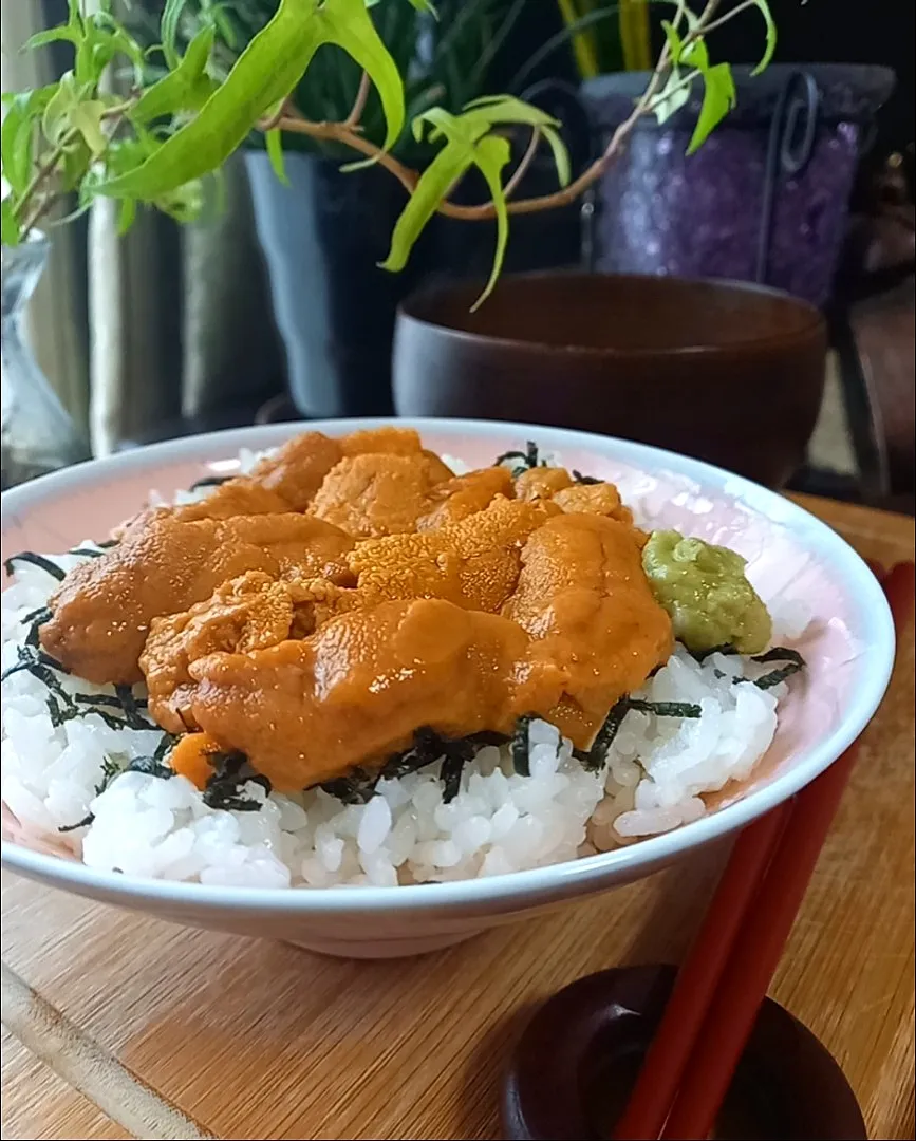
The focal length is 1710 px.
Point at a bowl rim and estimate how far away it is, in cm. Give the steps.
Location: (610, 352)
Edges: (397, 314), (825, 324)
Apparent size = √((825 - 397)² + (324 - 314)²) = 428 px
True size ≈ 13.2 cm
Distance from the camera = focal length × true size / apparent size = 1710 × 13.2 / 428 = 52.7 cm
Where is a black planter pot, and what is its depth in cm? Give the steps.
Location: (332, 280)
Edges: (314, 156), (353, 414)
Apparent size = √((353 - 314)² + (414 - 156)²) = 261 px
True size ≈ 10.0 cm
Distance from the camera = focal length × true size / apparent size = 1710 × 10.0 / 261 = 65.5 cm
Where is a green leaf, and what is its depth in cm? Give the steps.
Location: (491, 171)
Edges: (478, 309), (494, 134)
Apparent size = √((494 - 478)² + (309 - 134)²) = 176 px
True size ≈ 4.9 cm
Distance from the camera = focal length × true size / apparent size = 1710 × 4.9 / 176 = 47.6 cm
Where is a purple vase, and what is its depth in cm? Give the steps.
Location: (737, 179)
Edges: (593, 224), (867, 139)
Apparent size = √((867 - 593)² + (224 - 139)²) = 287 px
True size ≈ 10.3 cm
Distance from the camera = focal length × true size / apparent size = 1710 × 10.3 / 287 = 61.4 cm
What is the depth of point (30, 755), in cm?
40.2
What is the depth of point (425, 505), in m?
0.45
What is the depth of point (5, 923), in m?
0.42
